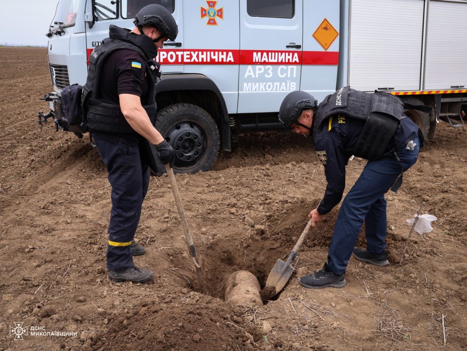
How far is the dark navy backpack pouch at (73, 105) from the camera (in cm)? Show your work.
Opposite edges: (73, 84), (73, 131)
Real span: about 37.8 cm
Span in pixels = 131 - 84 = 47 px
Focal length: about 440 px
Depth = focal length * real span / span in pixels = 440 * 37.8 / 47 = 353.9 cm
